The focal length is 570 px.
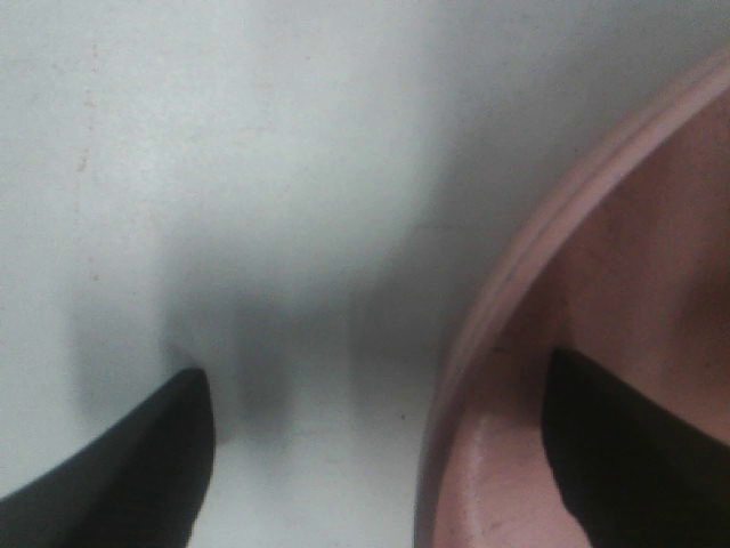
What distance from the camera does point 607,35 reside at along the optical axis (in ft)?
0.342

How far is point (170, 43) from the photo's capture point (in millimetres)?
99

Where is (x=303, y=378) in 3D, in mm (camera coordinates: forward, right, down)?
(120, -13, 26)

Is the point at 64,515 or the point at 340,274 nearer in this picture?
the point at 64,515

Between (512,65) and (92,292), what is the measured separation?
0.295ft

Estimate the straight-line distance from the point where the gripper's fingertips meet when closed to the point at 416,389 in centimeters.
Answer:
1.1

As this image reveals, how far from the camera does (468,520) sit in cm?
12.9

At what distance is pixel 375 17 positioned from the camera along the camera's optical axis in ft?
0.329

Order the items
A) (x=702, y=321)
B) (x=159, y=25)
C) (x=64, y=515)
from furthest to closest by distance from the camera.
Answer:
(x=702, y=321) → (x=159, y=25) → (x=64, y=515)

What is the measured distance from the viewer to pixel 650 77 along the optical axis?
0.107 m

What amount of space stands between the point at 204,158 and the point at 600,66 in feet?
0.245

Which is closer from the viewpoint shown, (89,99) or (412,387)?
(89,99)

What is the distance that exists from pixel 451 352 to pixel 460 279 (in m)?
0.017

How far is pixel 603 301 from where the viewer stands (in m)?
0.116

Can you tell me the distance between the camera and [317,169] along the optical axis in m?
0.107

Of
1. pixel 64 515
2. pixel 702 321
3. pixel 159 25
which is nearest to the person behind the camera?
pixel 64 515

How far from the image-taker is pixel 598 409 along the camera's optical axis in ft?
0.320

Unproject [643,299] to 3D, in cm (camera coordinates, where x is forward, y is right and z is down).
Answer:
(11.7, 5.7, 0.9)

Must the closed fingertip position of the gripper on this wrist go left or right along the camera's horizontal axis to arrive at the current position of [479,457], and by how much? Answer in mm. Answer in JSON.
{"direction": "right", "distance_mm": 24}

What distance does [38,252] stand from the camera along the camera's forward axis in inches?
4.27

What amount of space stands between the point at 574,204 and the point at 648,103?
0.023m

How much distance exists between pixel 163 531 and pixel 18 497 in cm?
3.6

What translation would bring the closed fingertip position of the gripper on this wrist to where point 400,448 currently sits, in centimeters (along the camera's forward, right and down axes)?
(0.6, 0.8, 1.2)

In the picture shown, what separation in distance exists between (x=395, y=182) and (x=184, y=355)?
0.180 feet

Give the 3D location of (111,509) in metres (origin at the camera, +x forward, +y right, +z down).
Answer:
(0.074, -0.033, 0.033)

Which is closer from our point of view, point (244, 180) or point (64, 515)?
point (64, 515)

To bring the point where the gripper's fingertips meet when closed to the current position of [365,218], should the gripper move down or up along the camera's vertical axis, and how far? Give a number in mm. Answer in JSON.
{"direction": "up", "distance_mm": 38}
